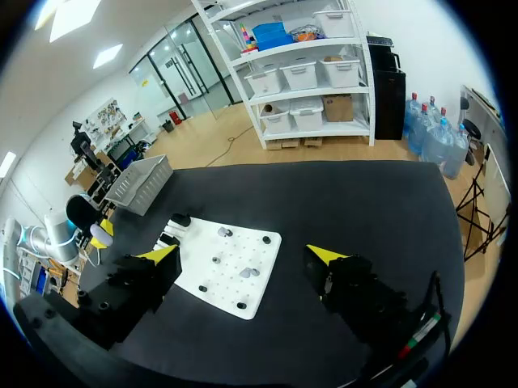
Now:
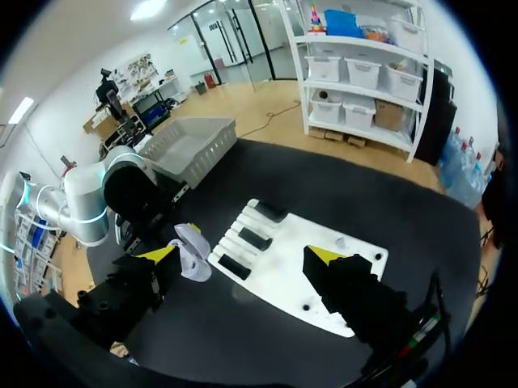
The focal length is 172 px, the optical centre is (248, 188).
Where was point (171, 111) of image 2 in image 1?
[144, 153]
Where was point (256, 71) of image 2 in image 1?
[214, 100]
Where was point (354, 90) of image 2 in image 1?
[297, 95]
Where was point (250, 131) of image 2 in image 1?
[214, 159]
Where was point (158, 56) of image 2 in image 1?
[124, 100]
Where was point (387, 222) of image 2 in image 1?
[282, 207]
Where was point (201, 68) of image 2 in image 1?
[166, 106]
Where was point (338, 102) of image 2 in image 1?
[286, 110]
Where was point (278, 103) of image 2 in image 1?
[237, 126]
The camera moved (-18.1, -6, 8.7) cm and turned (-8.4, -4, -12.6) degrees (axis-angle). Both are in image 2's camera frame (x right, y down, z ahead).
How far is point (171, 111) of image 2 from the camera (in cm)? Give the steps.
Same point in image 1: (144, 153)
Lens distortion: too large to triangulate
Depth by eye ≈ 357.3 cm
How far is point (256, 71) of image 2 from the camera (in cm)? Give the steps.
Same point in image 1: (214, 100)
Lens distortion: too large to triangulate
Depth by eye ≈ 309.5 cm
